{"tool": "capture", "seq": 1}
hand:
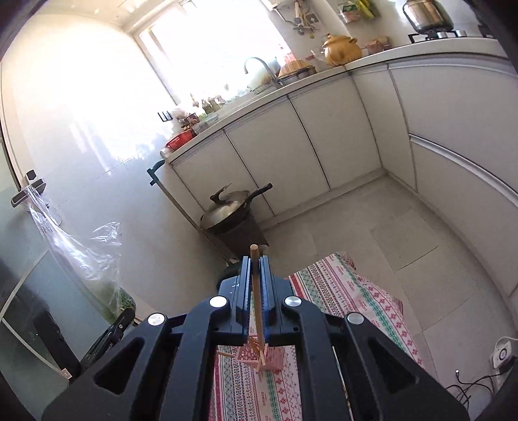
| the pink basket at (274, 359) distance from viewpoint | 0.374m. |
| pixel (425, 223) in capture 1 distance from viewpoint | 0.717m. |
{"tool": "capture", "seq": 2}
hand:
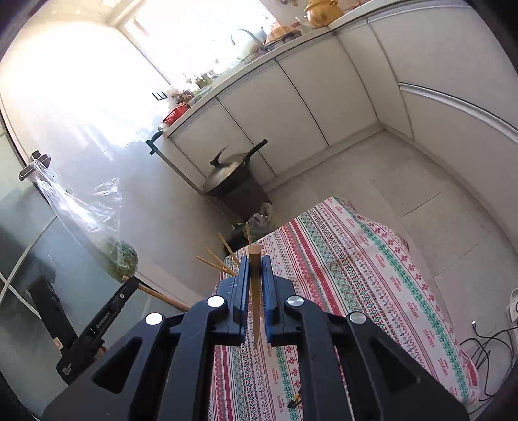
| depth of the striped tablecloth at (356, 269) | 0.403m. |
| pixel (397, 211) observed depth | 0.689m. |
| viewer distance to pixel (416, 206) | 0.635m. |
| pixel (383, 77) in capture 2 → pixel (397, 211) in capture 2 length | 0.647m. |
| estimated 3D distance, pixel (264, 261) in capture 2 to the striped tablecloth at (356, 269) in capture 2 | 0.380m. |
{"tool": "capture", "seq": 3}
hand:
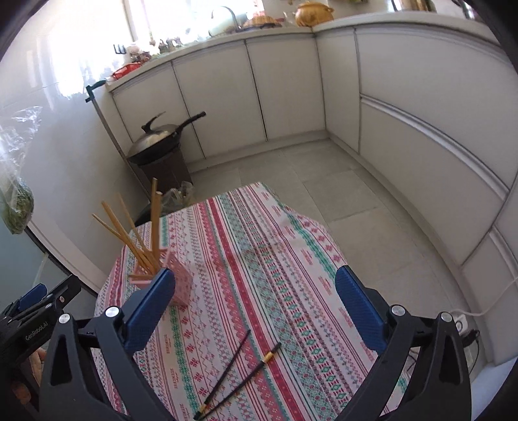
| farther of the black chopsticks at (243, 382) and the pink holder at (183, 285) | The pink holder. |
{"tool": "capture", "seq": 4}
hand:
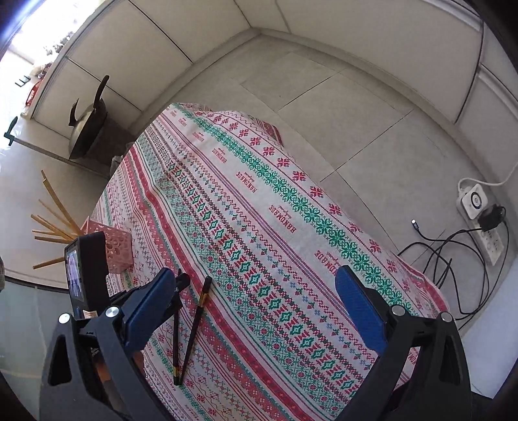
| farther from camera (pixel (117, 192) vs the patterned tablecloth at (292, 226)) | Pixel (117, 192). |
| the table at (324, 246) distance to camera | 0.188m. |
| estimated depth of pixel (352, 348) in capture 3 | 0.229m. |
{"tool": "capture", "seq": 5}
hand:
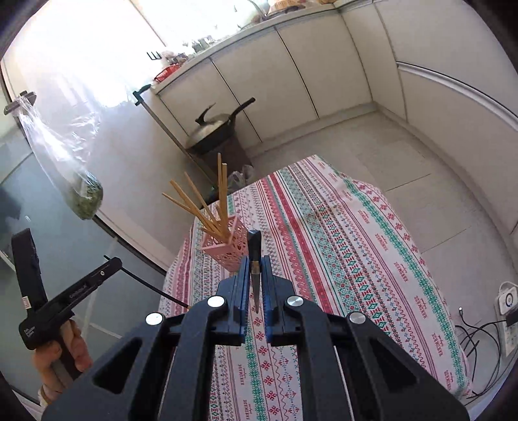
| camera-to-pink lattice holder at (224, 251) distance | 0.375m. |
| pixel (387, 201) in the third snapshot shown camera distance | 0.763m. |
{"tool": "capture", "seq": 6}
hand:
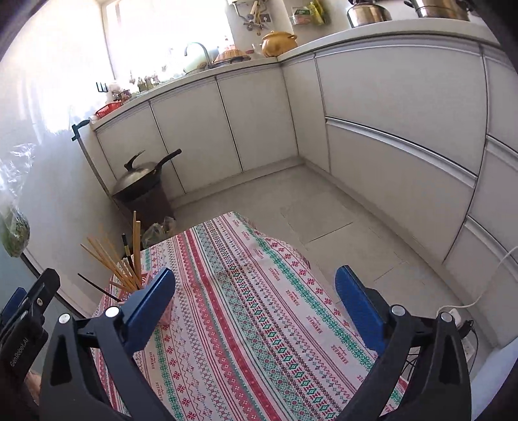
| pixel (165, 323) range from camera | 0.342m. |
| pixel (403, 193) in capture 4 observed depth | 0.382m. |
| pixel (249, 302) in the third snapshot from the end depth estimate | 0.206m. |
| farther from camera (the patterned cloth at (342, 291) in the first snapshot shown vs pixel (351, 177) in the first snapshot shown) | Pixel (351, 177) in the first snapshot shown. |
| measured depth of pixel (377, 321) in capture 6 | 0.062m. |
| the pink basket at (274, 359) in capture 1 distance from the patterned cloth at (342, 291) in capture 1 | 0.257m. |
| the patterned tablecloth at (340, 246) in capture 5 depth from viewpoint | 0.350m. |
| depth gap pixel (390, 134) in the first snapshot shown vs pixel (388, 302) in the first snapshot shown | 0.428m. |
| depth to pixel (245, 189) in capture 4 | 0.250m. |
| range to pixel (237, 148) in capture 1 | 1.103m. |
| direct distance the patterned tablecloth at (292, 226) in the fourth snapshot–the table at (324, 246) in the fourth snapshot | 0.040m. |
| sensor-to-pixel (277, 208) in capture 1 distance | 1.313m. |
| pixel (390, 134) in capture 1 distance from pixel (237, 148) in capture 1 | 0.861m. |
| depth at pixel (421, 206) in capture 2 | 0.615m. |
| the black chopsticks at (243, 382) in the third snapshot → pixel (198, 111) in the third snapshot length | 1.179m. |
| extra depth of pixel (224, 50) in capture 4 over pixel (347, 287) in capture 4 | 0.771m. |
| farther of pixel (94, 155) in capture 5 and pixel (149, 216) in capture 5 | Pixel (149, 216) in capture 5. |
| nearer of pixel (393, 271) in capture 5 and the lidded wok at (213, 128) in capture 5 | Pixel (393, 271) in capture 5. |
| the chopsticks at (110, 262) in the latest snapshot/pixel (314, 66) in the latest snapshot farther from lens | Pixel (314, 66) in the latest snapshot. |
